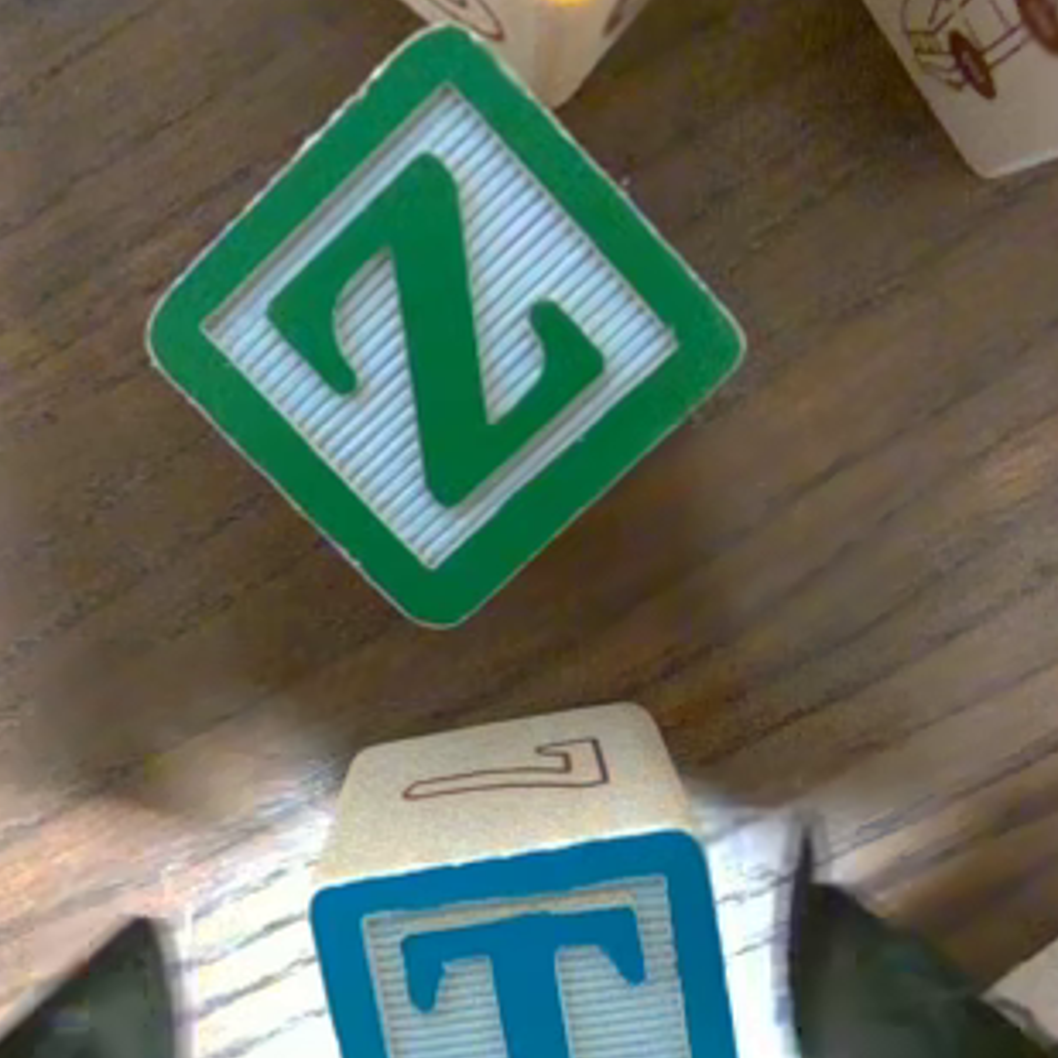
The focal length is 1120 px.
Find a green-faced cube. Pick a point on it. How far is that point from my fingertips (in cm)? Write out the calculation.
Where the fingertips would meet: pixel (459, 1006), depth ≈ 9.5 cm
Green-faced cube: pixel (446, 333), depth ≈ 7.3 cm
Forward = object depth - fingertip depth = 7.3 - 9.5 = -2.2 cm
Right of the fingertips ≈ -0.1 cm
Down from the fingertips ≈ -5.2 cm
Total distance = √(forward² + right² + down²) = √((-2.2)² + (-0.1)² + (-5.2)²) = 5.6 cm
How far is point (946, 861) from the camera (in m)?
0.11
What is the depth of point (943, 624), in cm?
10.8
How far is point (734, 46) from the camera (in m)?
0.10
